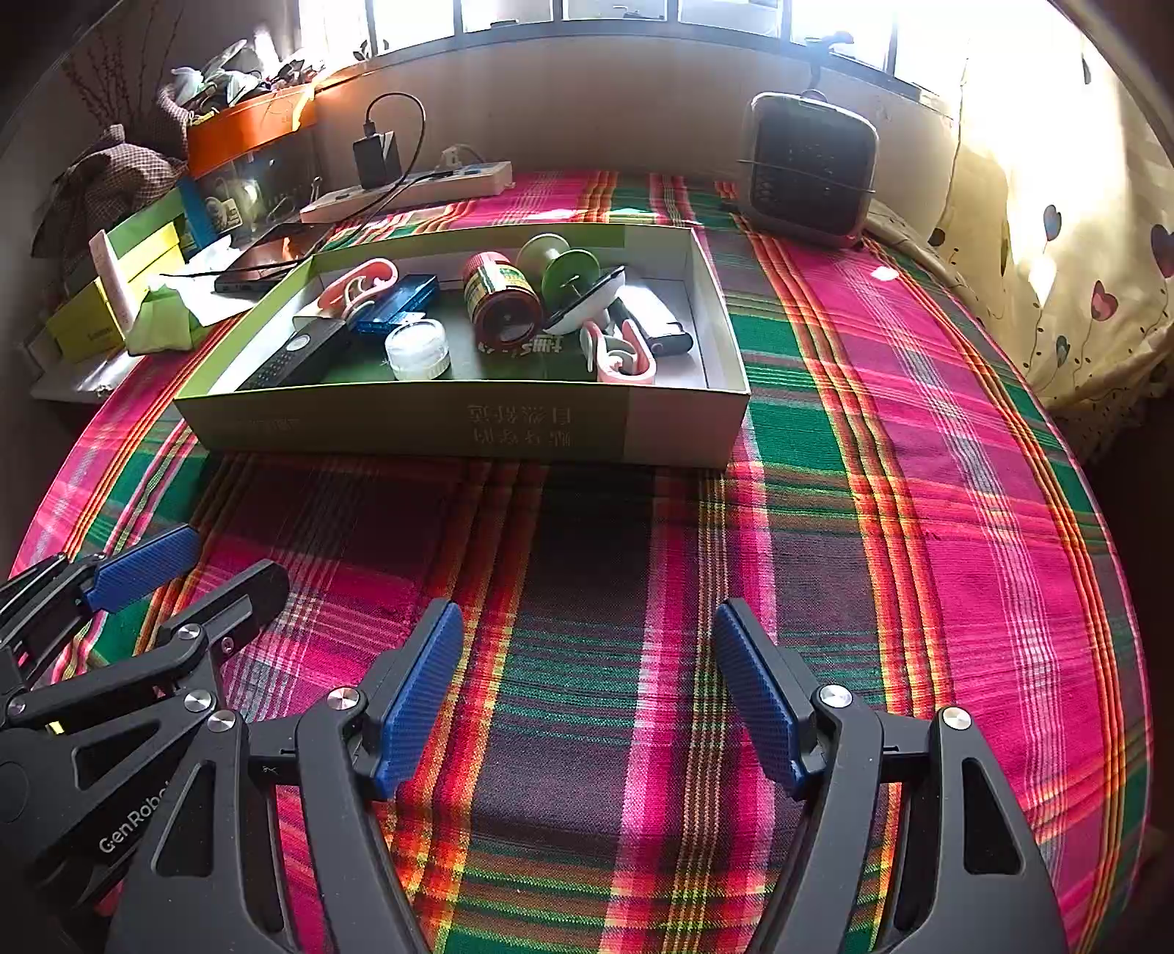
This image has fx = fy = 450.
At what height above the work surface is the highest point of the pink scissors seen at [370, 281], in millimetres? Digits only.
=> 33
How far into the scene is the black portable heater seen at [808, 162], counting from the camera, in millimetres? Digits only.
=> 259
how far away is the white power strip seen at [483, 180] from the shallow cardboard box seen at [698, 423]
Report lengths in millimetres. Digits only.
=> 405
